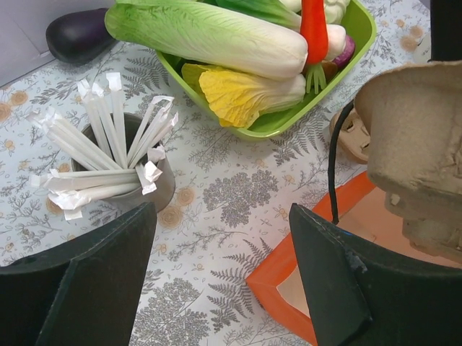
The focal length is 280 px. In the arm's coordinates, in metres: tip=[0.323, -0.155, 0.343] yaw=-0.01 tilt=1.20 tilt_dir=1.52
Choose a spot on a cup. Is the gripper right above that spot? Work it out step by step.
Cup: at (161, 197)
Where the gripper would land: (206, 249)
Error right in the picture ≈ -0.070 m
Error up in the picture ≈ 0.070 m
Picture right, in the arm's axes = (cos(yaw), sin(yaw)) = (cos(-0.01), sin(-0.01)) = (1.000, -0.010)
Picture up, in the arm's axes = (-sin(yaw), cos(yaw)) = (0.010, 1.000)
Move = error right × picture right + error up × picture up = -0.070 × (1.000, -0.010) + 0.070 × (0.010, 1.000) = (-0.069, 0.071) m
New position = tip + move = (0.323, -0.155) + (-0.069, 0.071) = (0.254, -0.084) m
Length of the move = √((-0.069)² + 0.071²) = 0.099 m
Lined up (within 0.02 m)? 0.099 ≥ 0.02, so no
